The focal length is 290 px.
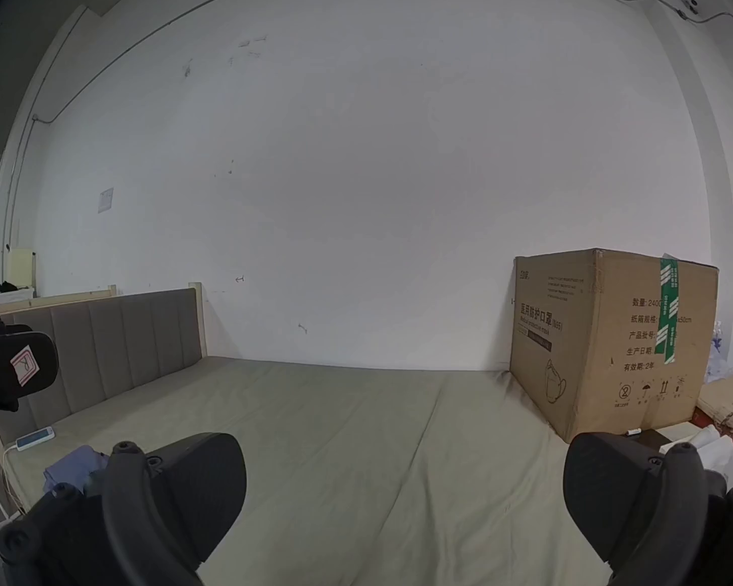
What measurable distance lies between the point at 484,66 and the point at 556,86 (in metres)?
0.378

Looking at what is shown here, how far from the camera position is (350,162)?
1186 mm

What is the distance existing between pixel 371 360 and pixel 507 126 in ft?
4.023

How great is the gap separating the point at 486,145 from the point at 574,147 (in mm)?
445

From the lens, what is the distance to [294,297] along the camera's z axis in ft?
4.179

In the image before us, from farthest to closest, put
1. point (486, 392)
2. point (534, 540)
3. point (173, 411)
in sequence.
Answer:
point (486, 392)
point (173, 411)
point (534, 540)

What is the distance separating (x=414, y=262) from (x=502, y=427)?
729mm

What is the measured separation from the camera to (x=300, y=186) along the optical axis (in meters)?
1.233

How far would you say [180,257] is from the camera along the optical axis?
4.541 feet

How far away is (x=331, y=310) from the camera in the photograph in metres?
1.247

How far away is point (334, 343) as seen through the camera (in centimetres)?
125.5

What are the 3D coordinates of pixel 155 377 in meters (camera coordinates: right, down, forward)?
(-0.916, 0.343, 0.989)

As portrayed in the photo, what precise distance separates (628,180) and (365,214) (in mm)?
1306

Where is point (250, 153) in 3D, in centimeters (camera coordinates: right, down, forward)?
(-59.5, -69.5, 126.9)

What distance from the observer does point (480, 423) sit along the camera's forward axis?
693mm

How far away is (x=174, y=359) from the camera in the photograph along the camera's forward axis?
112.7 centimetres

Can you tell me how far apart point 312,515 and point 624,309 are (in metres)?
0.792

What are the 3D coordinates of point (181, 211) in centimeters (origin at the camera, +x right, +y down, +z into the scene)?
(-104.7, -45.6, 136.6)

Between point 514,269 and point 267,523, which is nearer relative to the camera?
point 267,523

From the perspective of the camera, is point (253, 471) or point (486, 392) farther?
point (486, 392)

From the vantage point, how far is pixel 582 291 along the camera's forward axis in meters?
0.556

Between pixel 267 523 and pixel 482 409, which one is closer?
pixel 267 523

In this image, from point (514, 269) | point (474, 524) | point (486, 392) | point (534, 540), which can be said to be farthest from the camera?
point (514, 269)
